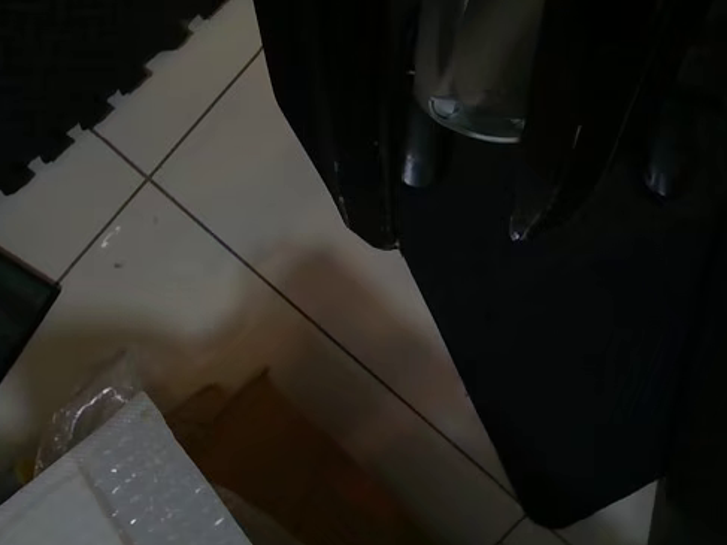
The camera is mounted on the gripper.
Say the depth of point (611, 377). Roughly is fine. 0.69 meters
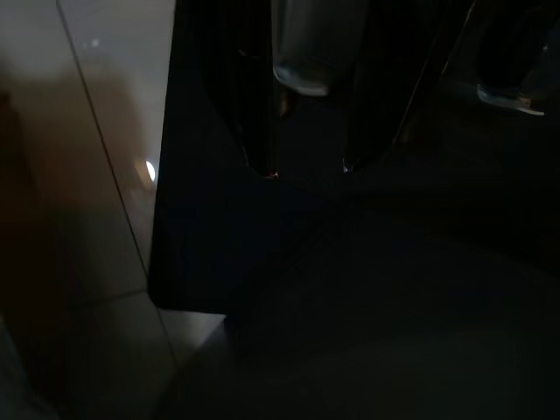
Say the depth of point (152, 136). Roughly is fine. 0.62 meters
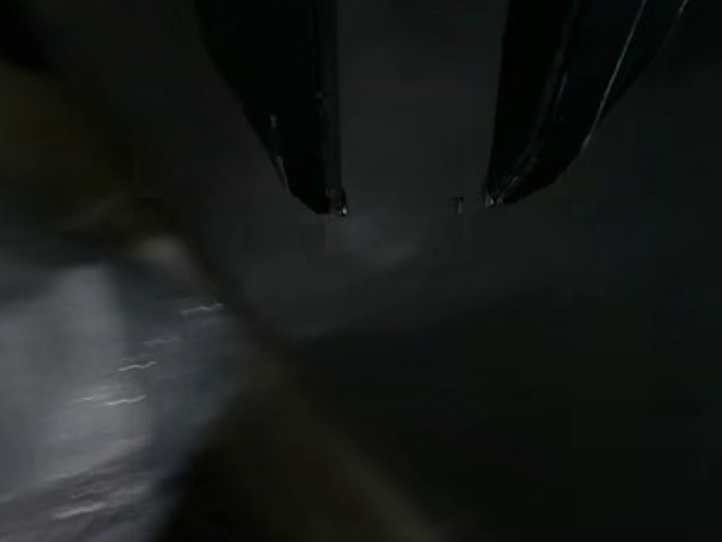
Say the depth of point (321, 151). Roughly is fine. 0.09 meters
